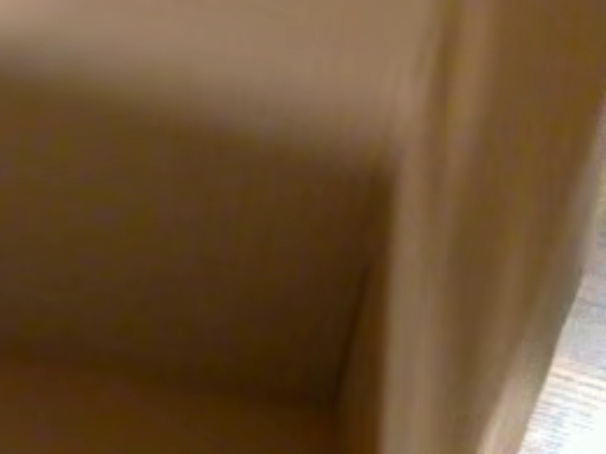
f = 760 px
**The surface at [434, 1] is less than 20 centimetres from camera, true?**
Yes.

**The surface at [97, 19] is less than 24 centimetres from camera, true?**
Yes.

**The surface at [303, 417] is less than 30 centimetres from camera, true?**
Yes.

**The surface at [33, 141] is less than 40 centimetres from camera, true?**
Yes.

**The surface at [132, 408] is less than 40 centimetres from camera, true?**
Yes.

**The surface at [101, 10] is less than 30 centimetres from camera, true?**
Yes.

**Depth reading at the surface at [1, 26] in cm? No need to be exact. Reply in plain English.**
It's roughly 17 centimetres from the lens.

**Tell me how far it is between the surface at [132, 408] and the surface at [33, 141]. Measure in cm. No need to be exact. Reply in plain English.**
They're about 7 centimetres apart.

